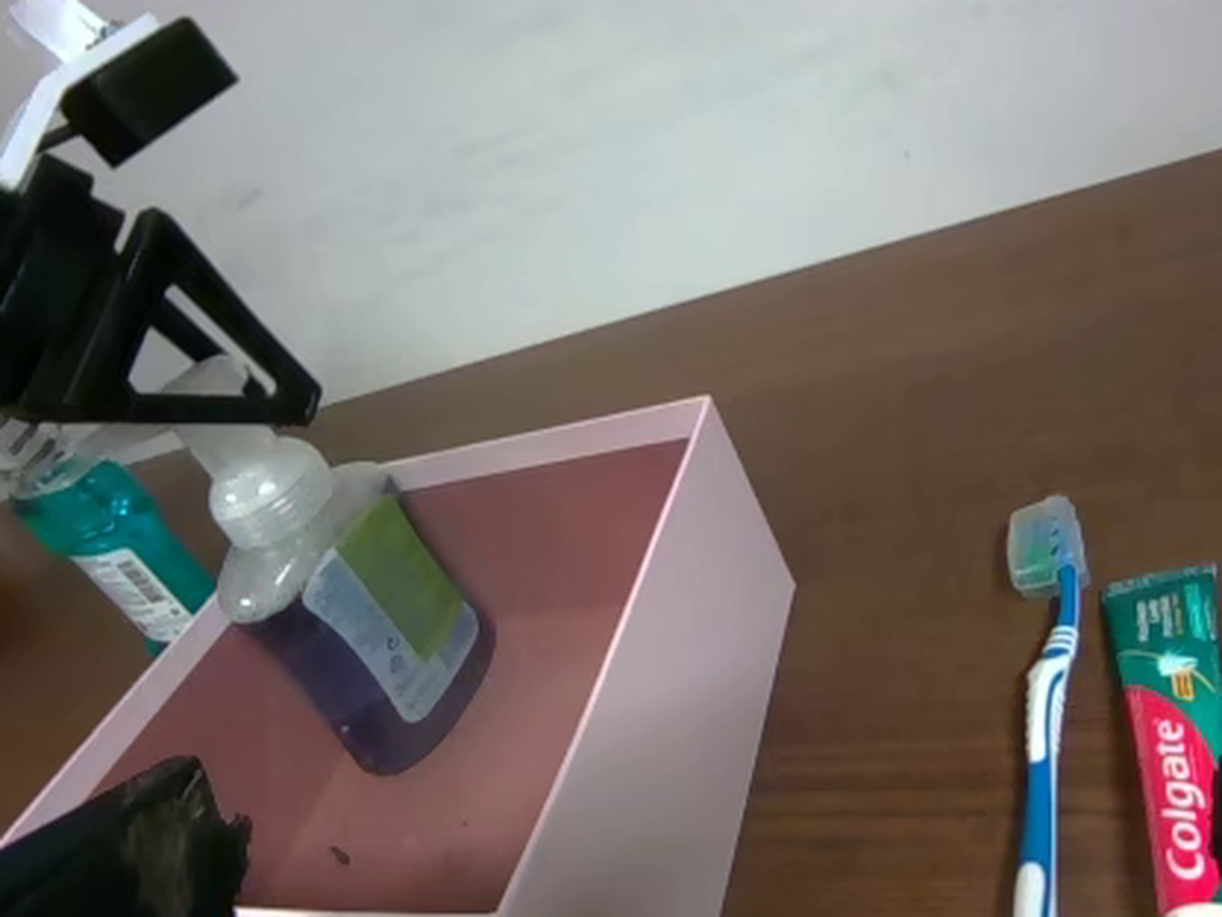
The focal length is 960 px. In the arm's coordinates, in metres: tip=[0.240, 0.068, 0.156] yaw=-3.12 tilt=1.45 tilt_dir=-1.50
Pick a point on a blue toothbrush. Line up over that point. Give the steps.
Blue toothbrush: at (1047, 536)
Spot straight below the gripper: below the image
Gap right in the image ≈ 0.073 m
Gap up in the image ≈ 0.201 m
Image right, in the arm's axes = (cos(yaw), sin(yaw)) = (cos(-3.12), sin(-3.12)) = (-1.000, -0.022)
Image up, in the arm's axes = (-sin(yaw), cos(yaw)) = (0.022, -1.000)
Move = gap right × image right + gap up × image up = 0.073 × (-1.000, -0.022) + 0.201 × (0.022, -1.000) = (-0.069, -0.203) m
Target = tip + move = (0.240, 0.068) + (-0.069, -0.203) = (0.171, -0.135) m
Distance to move = √((-0.069)² + (-0.203)²) = 0.214 m
Already lined up (within 0.02 m)? 0.214 ≥ 0.02, so no
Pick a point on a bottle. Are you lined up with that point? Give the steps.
Bottle: at (336, 589)
Spot straight below the gripper: below the image
Gap right in the image ≈ -0.169 m
Gap up in the image ≈ 0.203 m
Image right, in the arm's axes = (cos(yaw), sin(yaw)) = (cos(-3.12), sin(-3.12)) = (-1.000, -0.022)
Image up, in the arm's axes = (-sin(yaw), cos(yaw)) = (0.022, -1.000)
Move = gap right × image right + gap up × image up = -0.169 × (-1.000, -0.022) + 0.203 × (0.022, -1.000) = (0.173, -0.199) m
Target = tip + move = (0.240, 0.068) + (0.173, -0.199) = (0.413, -0.131) m
Distance to move = √(0.173² + (-0.199)²) = 0.264 m
Lined up (within 0.02 m)? 0.264 ≥ 0.02, so no
